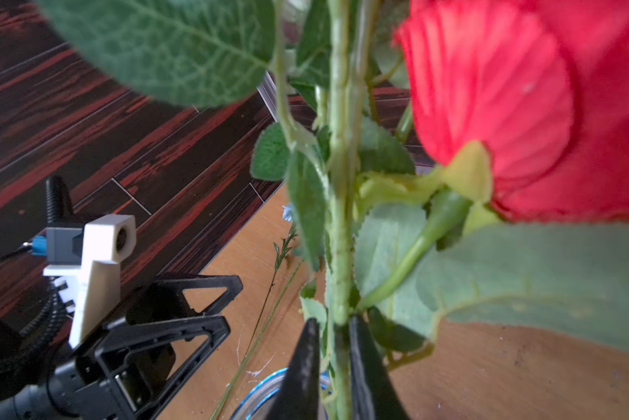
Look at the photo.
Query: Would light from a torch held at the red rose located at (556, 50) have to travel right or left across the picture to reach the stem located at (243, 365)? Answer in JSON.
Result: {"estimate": "left"}
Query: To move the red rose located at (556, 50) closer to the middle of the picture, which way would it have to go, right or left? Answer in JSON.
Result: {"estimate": "left"}
